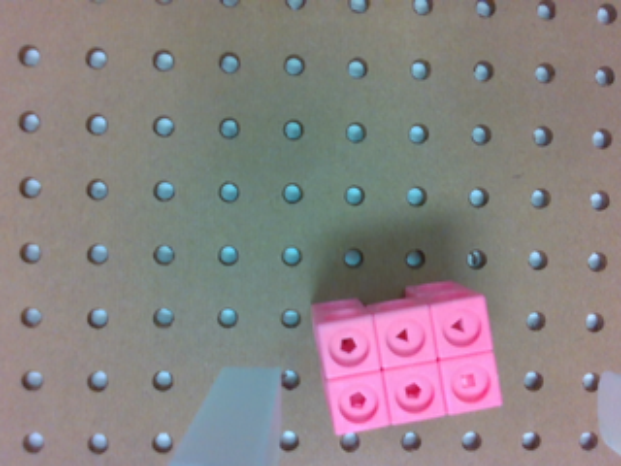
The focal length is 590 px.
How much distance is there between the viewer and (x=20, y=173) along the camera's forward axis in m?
0.232

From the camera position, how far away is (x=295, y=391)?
0.798 ft

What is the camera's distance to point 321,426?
245 mm

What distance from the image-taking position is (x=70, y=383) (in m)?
0.238

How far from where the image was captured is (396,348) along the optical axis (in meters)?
0.206

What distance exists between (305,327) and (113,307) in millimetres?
77

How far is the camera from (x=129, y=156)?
23.4 centimetres

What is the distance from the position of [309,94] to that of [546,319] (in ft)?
0.441

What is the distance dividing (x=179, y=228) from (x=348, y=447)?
0.373ft

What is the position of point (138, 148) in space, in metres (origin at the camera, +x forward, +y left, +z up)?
(0.234, 0.068, 0.033)

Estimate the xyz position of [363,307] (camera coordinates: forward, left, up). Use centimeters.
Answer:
(21.8, -1.9, -2.8)

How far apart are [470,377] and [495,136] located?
0.318 ft

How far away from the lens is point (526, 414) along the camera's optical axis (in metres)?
0.251

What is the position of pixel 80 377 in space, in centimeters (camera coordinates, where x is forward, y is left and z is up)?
(23.8, 9.2, -5.8)

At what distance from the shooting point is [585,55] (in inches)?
9.60

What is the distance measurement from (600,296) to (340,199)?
0.116 meters

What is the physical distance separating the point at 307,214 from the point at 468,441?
0.384ft

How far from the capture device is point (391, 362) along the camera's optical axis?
0.671 feet
